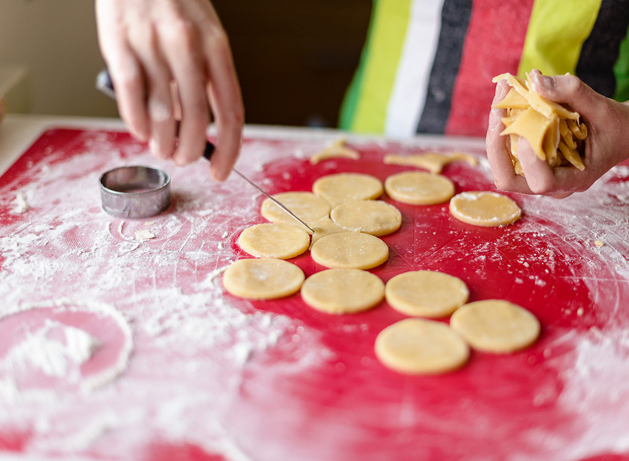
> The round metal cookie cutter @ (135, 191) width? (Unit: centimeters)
About 5.2 centimeters.
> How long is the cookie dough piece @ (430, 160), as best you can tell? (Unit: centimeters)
About 8.0 centimeters.
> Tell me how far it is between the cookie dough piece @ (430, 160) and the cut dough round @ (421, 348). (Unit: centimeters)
About 26.7 centimeters.
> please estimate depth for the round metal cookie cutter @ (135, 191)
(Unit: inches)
About 27.9 inches.
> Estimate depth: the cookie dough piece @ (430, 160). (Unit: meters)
About 0.770 meters.
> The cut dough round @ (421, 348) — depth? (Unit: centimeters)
About 53.9 centimeters.
